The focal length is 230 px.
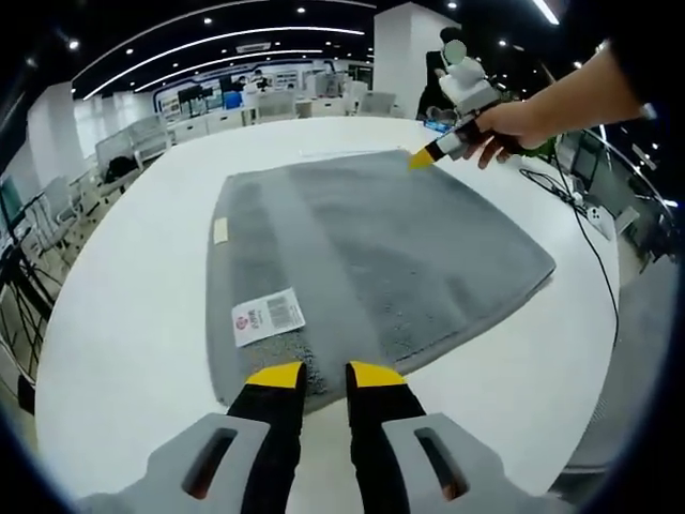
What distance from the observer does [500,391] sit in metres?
0.105

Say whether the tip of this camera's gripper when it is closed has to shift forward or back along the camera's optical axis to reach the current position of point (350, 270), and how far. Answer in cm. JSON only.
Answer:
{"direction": "forward", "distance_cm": 6.0}

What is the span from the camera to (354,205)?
0.265 meters

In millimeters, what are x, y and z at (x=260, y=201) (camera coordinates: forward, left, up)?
(272, 97, 76)

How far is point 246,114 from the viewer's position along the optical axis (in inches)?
77.97

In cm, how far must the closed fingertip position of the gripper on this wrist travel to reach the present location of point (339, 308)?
3.7

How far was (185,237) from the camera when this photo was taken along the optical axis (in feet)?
0.715

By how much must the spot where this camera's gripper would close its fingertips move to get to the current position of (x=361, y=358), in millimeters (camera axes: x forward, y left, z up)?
(5, -18, -8)

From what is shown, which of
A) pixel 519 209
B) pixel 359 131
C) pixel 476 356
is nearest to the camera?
pixel 476 356

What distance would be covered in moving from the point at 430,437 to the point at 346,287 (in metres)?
0.128

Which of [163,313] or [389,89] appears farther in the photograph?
[389,89]

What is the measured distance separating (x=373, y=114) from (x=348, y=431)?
3049 millimetres

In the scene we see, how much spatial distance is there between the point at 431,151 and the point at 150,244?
0.407 meters

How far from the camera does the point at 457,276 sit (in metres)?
0.181

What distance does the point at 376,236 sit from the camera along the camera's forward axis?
8.67 inches

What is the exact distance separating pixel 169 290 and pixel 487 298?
0.281 metres

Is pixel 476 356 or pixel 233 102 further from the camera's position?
pixel 233 102

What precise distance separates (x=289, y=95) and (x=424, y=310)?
2739mm

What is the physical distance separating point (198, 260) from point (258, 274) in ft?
0.232

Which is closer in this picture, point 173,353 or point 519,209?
point 173,353

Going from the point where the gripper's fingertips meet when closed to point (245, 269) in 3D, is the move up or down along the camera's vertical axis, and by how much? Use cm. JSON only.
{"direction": "up", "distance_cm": 4.4}

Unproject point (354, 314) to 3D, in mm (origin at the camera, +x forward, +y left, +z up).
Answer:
(153, -13, -36)

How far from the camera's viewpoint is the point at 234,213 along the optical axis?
253 millimetres

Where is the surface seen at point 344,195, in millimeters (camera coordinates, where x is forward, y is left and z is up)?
(284, -10, 85)

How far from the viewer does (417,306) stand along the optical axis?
0.520ft

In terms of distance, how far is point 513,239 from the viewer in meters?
0.228

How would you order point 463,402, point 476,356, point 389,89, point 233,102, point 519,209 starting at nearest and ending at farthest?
point 463,402 < point 476,356 < point 519,209 < point 233,102 < point 389,89
